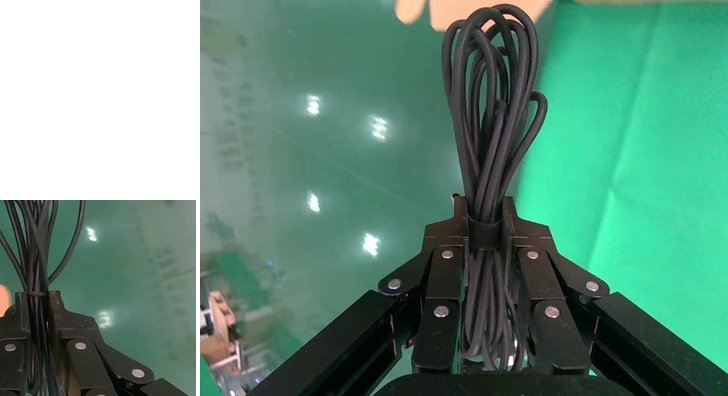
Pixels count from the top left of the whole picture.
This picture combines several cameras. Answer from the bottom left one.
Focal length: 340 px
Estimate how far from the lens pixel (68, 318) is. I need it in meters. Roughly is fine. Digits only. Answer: 0.13
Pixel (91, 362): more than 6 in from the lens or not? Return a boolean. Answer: false
